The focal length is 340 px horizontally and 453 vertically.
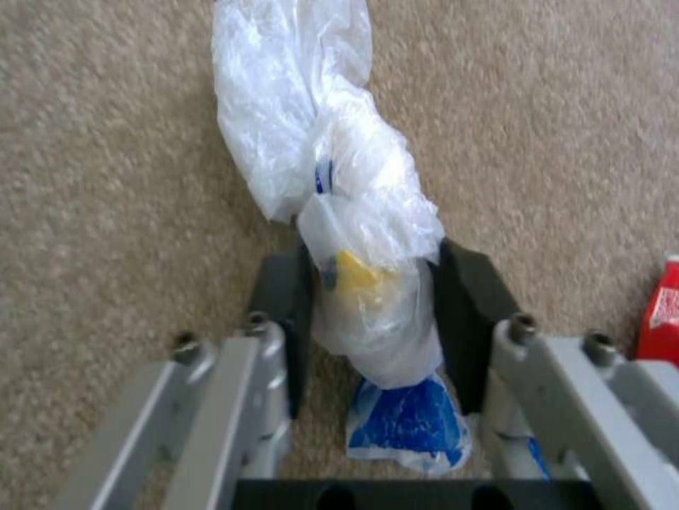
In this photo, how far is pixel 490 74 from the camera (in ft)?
0.679

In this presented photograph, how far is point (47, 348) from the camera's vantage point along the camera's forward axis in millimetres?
122

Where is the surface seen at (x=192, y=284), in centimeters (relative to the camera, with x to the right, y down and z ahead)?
(-6.1, 0.9, 13.9)

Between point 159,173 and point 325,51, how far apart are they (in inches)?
3.21

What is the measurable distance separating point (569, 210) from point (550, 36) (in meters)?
0.100

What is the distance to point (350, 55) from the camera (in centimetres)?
13.1

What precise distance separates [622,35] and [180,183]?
31.2cm

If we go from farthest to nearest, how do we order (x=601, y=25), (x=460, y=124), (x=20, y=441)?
(x=601, y=25)
(x=460, y=124)
(x=20, y=441)

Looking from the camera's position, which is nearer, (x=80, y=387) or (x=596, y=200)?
(x=80, y=387)

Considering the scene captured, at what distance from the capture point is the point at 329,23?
12.8cm

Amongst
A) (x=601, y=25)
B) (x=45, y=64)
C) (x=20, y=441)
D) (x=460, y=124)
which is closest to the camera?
(x=20, y=441)

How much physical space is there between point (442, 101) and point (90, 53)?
17.6cm

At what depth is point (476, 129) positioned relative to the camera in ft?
0.634

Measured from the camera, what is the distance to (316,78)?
12.6 cm

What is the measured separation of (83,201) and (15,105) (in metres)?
0.043

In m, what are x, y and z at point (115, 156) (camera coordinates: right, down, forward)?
(-0.097, -0.031, 0.144)

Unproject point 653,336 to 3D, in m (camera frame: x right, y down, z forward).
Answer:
(0.147, 0.029, 0.159)

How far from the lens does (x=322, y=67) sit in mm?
128

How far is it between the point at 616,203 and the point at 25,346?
0.296 m

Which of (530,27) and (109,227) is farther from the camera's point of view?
(530,27)

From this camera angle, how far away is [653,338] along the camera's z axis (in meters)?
0.158

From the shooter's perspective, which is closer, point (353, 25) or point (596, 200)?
point (353, 25)

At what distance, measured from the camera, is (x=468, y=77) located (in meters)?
0.202
